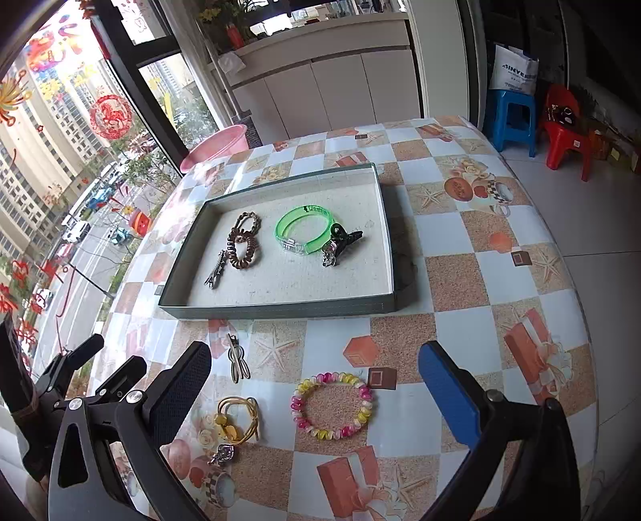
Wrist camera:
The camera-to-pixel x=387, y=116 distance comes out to 1.239 m.
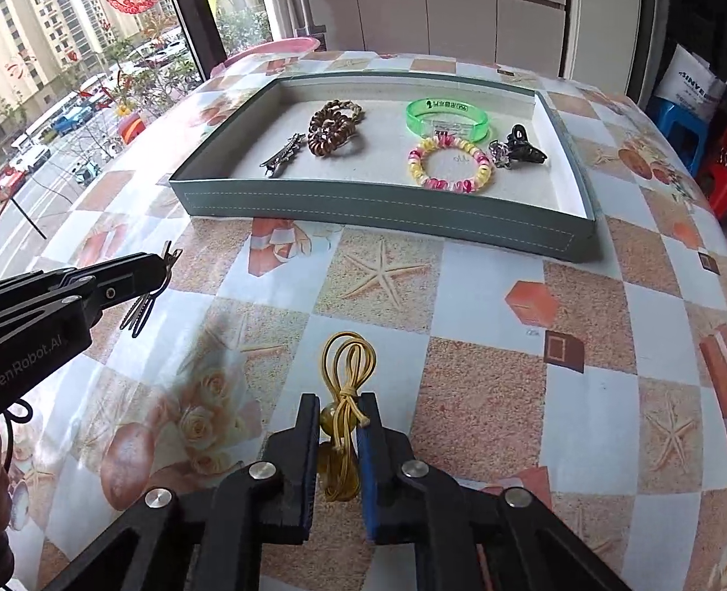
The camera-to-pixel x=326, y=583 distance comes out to 0.103 m.
